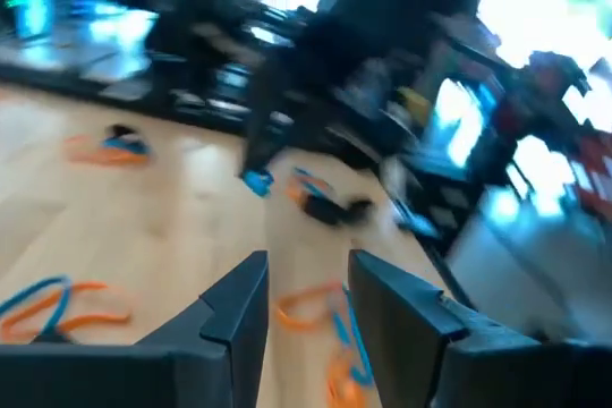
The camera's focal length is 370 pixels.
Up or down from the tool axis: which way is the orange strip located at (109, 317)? down
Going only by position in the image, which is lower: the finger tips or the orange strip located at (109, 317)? the orange strip located at (109, 317)
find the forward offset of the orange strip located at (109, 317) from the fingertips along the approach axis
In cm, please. 10.5
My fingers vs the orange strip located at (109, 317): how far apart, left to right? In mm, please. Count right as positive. -118
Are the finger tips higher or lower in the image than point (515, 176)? lower
